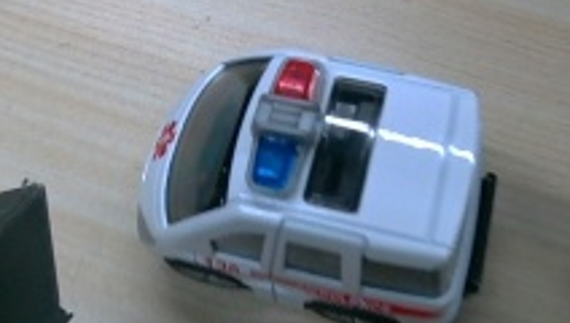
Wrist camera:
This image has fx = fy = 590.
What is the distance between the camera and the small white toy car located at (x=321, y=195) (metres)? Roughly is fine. Somewhere near 0.09 m.
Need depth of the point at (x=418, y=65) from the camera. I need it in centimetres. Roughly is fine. That's 14 cm.
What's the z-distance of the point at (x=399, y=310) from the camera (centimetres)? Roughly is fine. Its depth is about 10 cm.
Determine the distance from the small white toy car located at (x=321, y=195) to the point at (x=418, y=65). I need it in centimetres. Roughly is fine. That's roughly 6 cm.
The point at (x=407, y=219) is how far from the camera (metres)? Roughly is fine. Depth: 0.09 m.
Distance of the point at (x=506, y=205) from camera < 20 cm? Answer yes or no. yes
